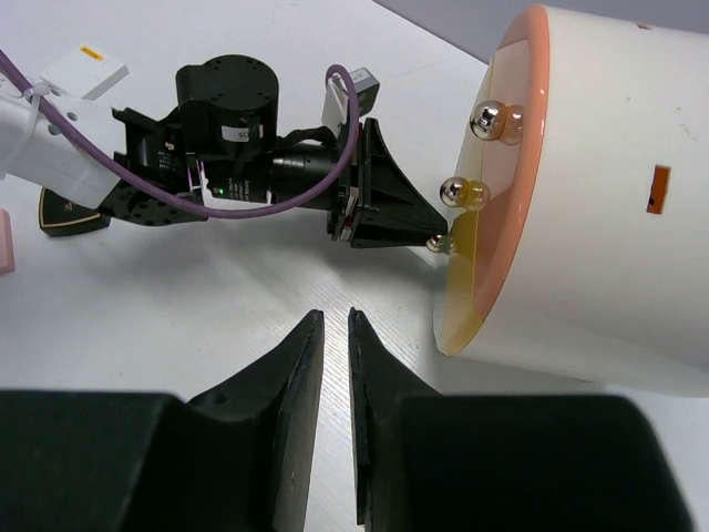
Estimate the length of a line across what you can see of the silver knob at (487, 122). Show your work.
Real size ≈ 2.2 cm
Opposite edges: (484, 140), (491, 101)
Size in the image = √((491 - 484)² + (140 - 101)²) = 40 px
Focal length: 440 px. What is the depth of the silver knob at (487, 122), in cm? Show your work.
Depth = focal length · real size / size in the image = 440 · 2.2 / 40 = 24.2 cm
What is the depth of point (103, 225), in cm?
45.2
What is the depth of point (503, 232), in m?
0.207
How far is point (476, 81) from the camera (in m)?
0.554
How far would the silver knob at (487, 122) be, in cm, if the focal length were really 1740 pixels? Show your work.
Depth = focal length · real size / size in the image = 1740 · 2.2 / 40 = 95.7 cm
